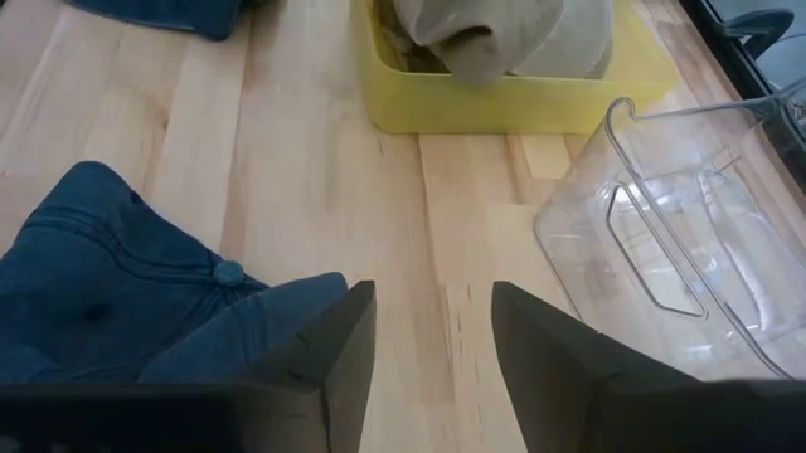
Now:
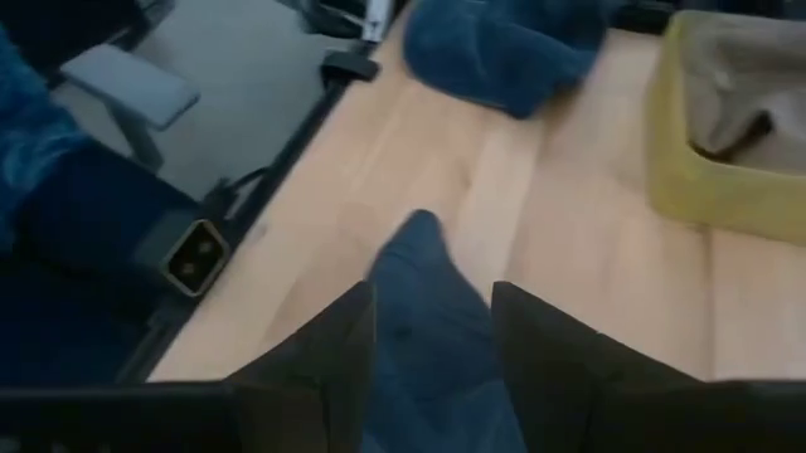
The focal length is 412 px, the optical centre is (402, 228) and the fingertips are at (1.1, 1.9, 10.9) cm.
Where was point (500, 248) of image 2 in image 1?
[215, 188]
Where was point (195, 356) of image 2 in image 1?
out of view
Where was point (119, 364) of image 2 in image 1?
out of view
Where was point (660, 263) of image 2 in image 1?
[381, 175]
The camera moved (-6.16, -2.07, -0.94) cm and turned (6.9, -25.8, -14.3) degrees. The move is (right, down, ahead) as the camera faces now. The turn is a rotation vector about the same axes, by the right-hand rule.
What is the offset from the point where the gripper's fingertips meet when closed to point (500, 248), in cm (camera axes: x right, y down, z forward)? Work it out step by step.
Same point in image 1: (215, 188)
Lens distortion: small
Without the rotation = (215, 188) rotated by (-6.9, 25.8, 14.3) degrees = (419, 221)
Shift in x = 419 - 500 = -81 px
Pixels from centre = 419 - 402 = 17 px
Depth = (focal length * move right - pixels from centre * move ahead) / shift = (412 * (-6.16) - 17 * (-0.94)) / (-81) = (-2537.92 - (-15.98)) / (-81) = -2521.94 / (-81) = 31.1 cm
Right of the camera = (x - centre x) * depth / focal length = (500 - 402) * 31.1 / 412 = 7.4 cm
Down from the camera = (y - centre y) * depth / focal length = (248 - 228) * 31.1 / 412 = 1.5 cm
Offset = (right, down, depth) - fingertips = (7.4, 1.5, 31.1) - (1.1, 1.9, 10.9) = (6.3, -0.4, 20.2) cm
Between the fingers? no
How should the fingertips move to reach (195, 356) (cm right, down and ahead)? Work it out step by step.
Same point in image 1: out of view, so can't triangulate
Estimated depth ≈ 26.7 cm
Right of the camera = (x - centre x) * depth / focal length = (195 - 402) * 26.7 / 412 = -13.4 cm
Down from the camera = (y - centre y) * depth / focal length = (356 - 228) * 26.7 / 412 = 8.3 cm
Offset = (right, down, depth) - fingertips = (-13.4, 8.3, 26.7) - (1.1, 1.9, 10.9) = (-14.5, 6.4, 15.8) cm
Between the fingers? no
